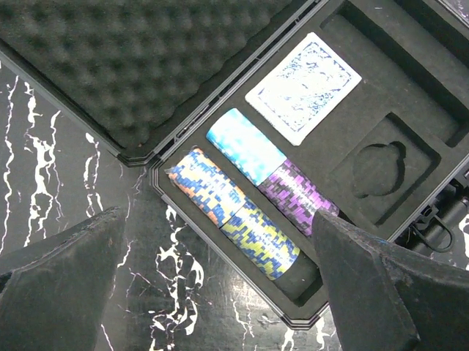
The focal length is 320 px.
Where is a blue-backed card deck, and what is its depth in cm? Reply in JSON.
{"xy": [303, 88], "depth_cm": 29.3}
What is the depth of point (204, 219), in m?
0.29
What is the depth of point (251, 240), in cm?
27.6
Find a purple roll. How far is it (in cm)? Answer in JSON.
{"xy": [299, 196], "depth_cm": 27.6}
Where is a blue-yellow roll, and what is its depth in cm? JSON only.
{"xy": [232, 212], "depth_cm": 27.7}
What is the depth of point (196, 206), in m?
0.29
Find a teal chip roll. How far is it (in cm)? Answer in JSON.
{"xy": [247, 146], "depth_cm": 28.5}
